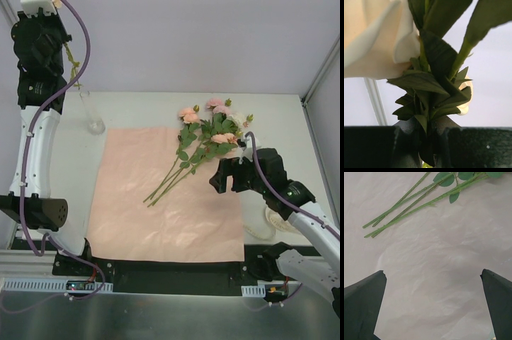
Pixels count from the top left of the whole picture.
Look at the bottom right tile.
* **axial distance tip to the bare stems at 409,205 (centimetres):** 22.2
* **sideways move to the bare stems at 409,205 (centimetres):** 5.4 to the left
